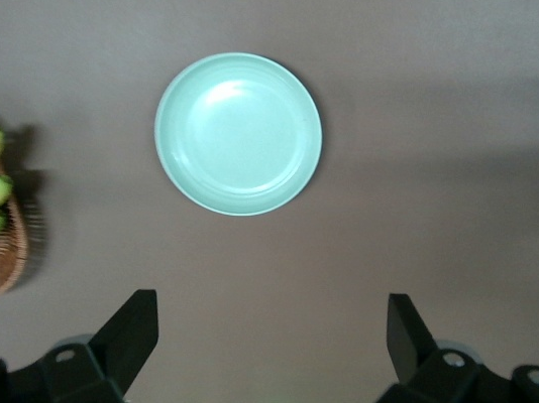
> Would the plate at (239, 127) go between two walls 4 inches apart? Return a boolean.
false
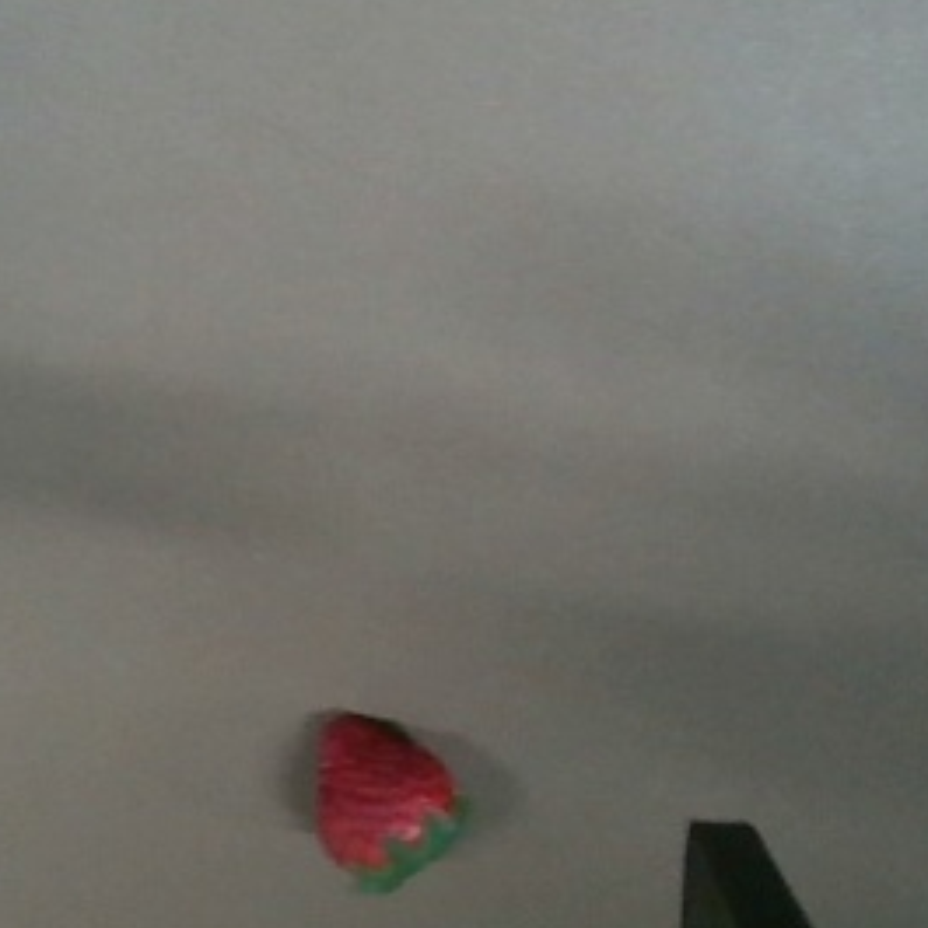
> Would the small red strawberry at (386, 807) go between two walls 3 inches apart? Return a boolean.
true
